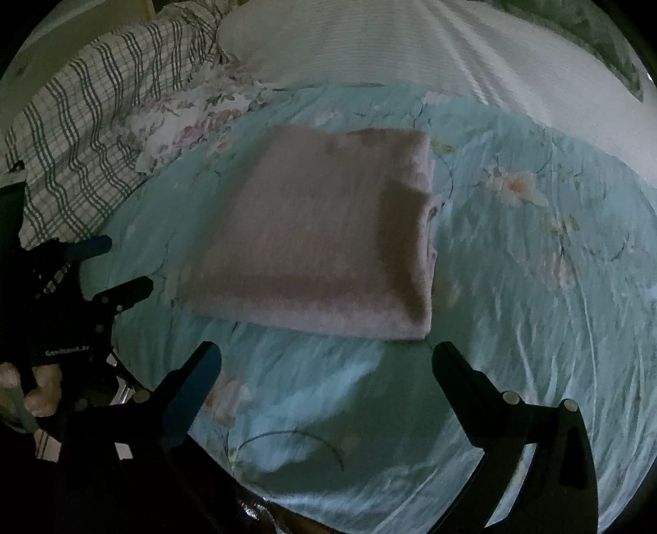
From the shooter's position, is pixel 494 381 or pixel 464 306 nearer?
pixel 494 381

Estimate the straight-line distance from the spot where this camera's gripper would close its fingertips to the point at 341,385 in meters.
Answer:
0.061

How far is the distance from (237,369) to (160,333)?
0.107 metres

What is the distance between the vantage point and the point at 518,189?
0.845ft

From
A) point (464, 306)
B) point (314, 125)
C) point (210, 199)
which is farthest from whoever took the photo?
point (314, 125)

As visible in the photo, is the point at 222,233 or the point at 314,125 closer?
the point at 222,233

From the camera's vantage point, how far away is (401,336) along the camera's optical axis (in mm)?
166

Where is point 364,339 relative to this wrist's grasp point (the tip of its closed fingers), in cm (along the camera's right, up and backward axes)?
(2.9, -1.3, -6.0)

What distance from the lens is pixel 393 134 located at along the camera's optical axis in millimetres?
278

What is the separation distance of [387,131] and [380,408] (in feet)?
1.027

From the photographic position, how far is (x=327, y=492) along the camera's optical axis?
124 mm

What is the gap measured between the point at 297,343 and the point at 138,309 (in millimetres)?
213

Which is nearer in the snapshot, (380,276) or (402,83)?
(380,276)

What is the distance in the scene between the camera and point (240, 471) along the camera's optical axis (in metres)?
0.148

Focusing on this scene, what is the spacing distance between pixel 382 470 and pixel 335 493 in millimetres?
36

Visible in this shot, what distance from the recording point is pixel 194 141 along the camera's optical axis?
1.707 feet

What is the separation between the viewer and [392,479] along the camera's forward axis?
0.118 meters

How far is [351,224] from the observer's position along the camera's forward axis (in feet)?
0.691

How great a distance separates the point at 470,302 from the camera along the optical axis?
17.9 cm

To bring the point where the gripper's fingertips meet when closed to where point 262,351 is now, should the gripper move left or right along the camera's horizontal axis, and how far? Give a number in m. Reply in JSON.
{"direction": "left", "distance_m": 0.052}

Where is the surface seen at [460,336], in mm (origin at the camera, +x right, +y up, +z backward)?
(99, -45, -165)

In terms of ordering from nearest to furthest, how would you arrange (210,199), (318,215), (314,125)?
(318,215), (210,199), (314,125)

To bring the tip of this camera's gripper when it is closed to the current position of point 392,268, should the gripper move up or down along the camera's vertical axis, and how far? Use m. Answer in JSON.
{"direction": "up", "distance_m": 0.041}

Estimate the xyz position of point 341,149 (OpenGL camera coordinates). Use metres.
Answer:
(0.019, 0.149, -0.276)

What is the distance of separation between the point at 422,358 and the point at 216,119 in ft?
2.256

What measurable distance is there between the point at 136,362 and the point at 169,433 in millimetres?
222

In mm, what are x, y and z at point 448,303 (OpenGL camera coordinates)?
(100, -23, -188)
